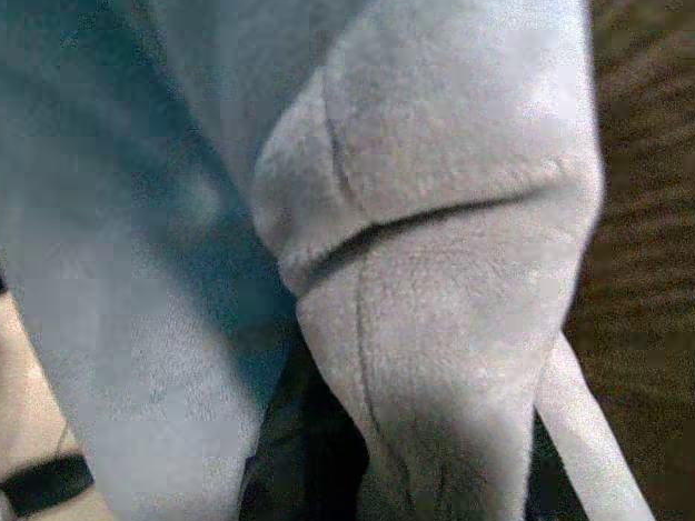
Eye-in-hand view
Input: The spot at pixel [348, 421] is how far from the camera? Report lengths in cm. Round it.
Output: 6 cm.
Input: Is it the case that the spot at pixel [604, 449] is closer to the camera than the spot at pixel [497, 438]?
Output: No.
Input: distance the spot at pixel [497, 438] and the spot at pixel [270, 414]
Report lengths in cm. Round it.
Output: 3 cm.
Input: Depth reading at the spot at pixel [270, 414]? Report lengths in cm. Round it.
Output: 6 cm.
